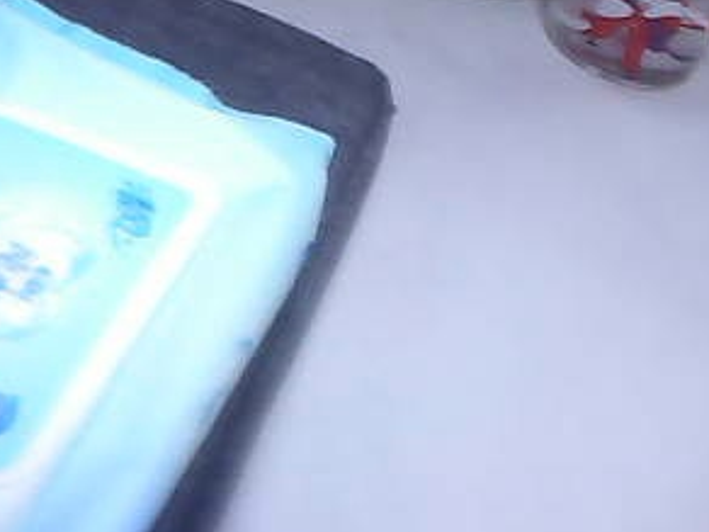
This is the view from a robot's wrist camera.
Which of these is closer to the viewer: the spot at (231, 404) or the spot at (205, 37)? the spot at (231, 404)
Depth of the spot at (430, 127) from the viewer? 43.2 cm
I need the actual distance from the spot at (515, 428) to the spot at (280, 416), not the on-screen one. 7.3 cm
